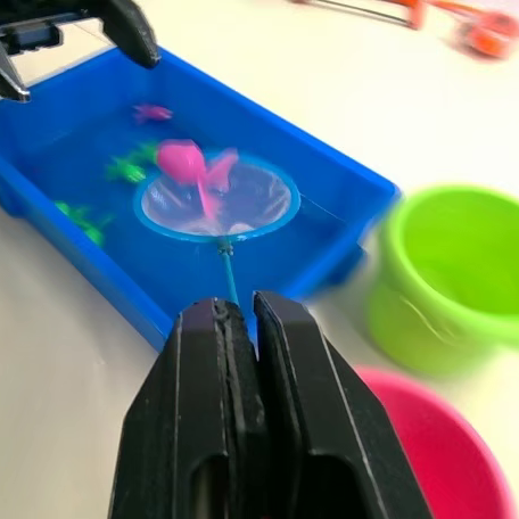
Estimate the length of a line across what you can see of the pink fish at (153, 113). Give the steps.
Actual span: about 3.7 cm
Edges: (134, 113), (172, 113)
Span in pixels = 172 - 134 = 38 px
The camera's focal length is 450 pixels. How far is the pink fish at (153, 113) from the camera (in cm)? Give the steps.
Depth = focal length * actual span / span in pixels = 450 * 3.7 / 38 = 43.8 cm
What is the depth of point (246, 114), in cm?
36.6
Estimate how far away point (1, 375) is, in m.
0.311
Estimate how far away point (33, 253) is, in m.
0.362
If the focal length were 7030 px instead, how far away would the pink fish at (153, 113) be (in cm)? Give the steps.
Depth = focal length * actual span / span in pixels = 7030 * 3.7 / 38 = 684.5 cm
